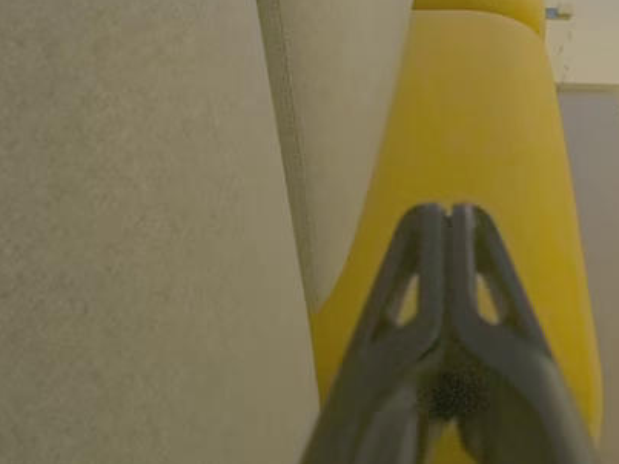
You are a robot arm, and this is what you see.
Guess how far point 248,208 is from the lens. Give it in centimetres. No need to be exact.
41 cm
distance camera point 441,171
Give it in centimetres. No need to be exact.
116 cm
is point 564,74 more distant from the lens than point 194,351
yes
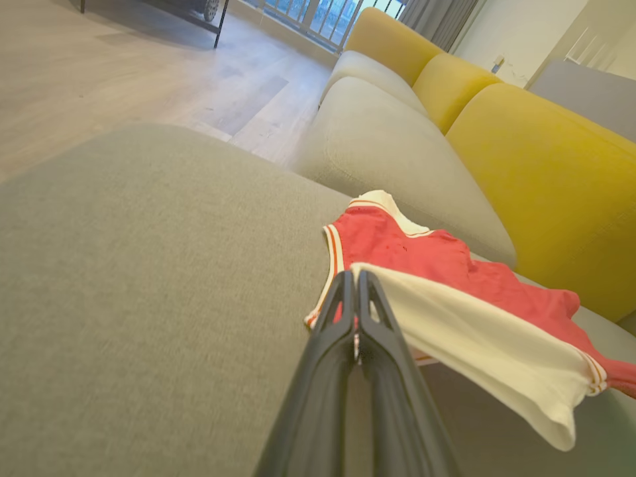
Guess how far point 241,130 is from the lens. Give it in centimetres. No need to be exact.
138 cm
distance camera point 223,207
Give it in centimetres. No need to be exact.
33 cm
is point 126,24 more distant from the lens than point 557,150
yes
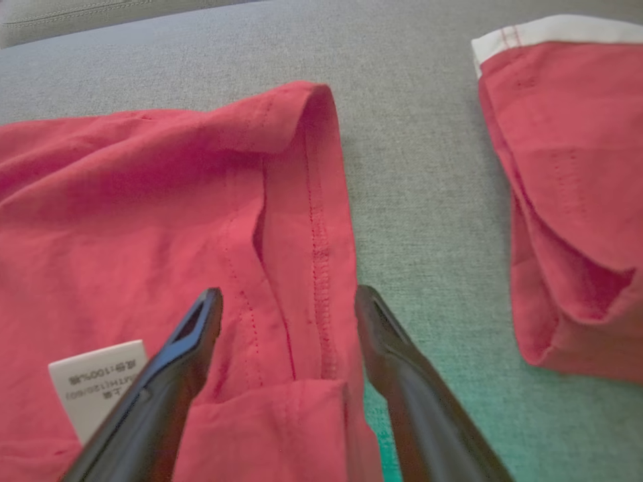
Guess how far point 429,286 is from the lens. Give it in centimetres. No need to be exact.
13 cm
distance camera point 480,110
Give it in centimetres. No need to be exact.
18 cm
is point 25,416 more distant from the lens than point 168,72
no
